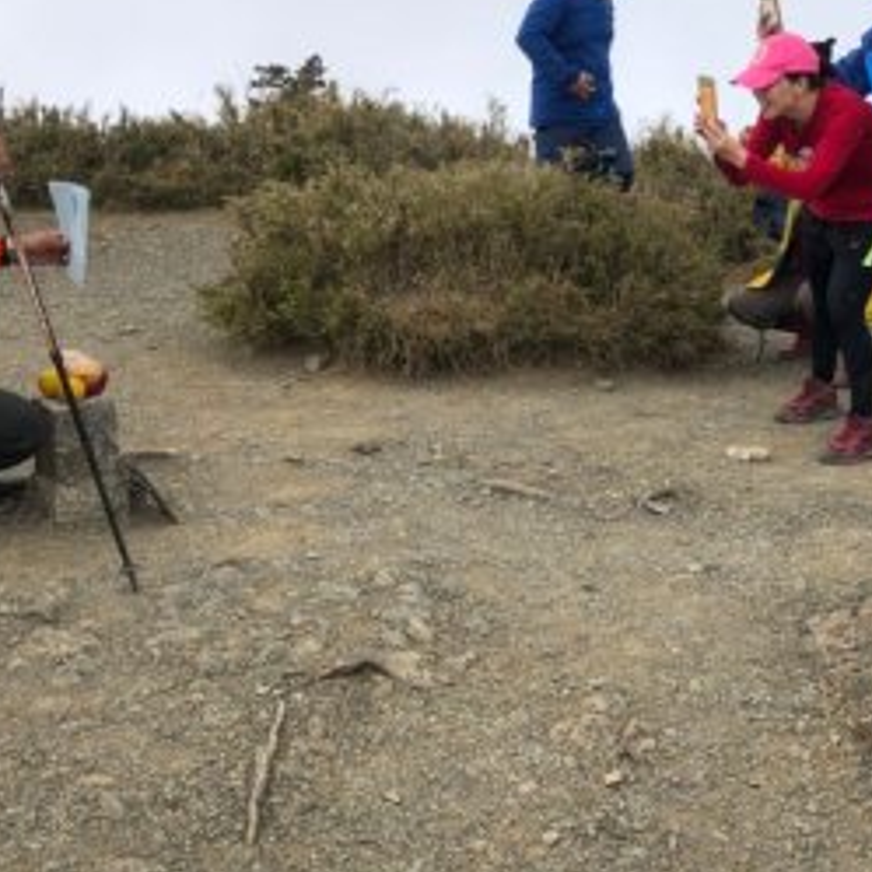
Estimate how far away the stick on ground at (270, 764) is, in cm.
357.9
